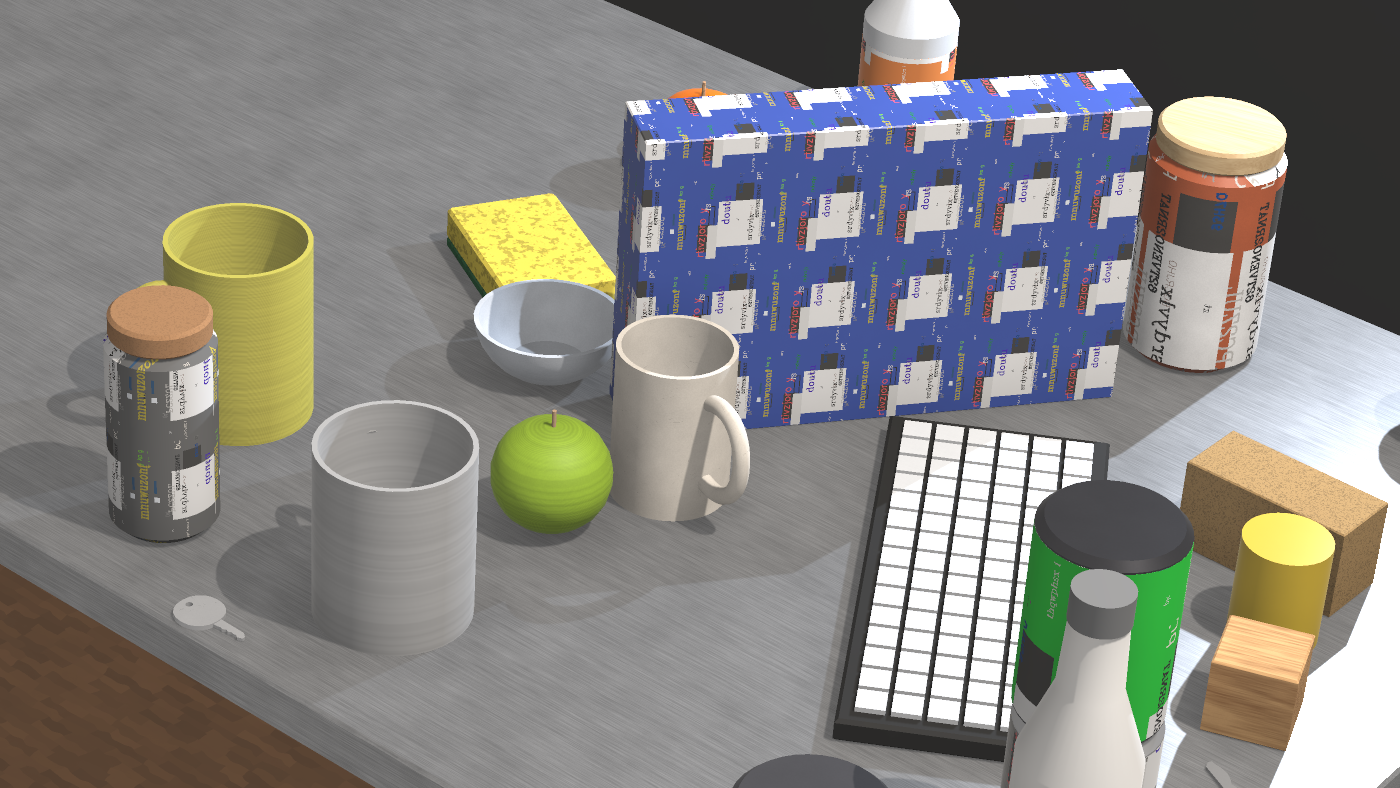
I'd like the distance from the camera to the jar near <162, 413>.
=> 1.90 meters
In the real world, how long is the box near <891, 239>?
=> 0.31 meters
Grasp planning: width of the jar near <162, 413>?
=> 0.06 meters
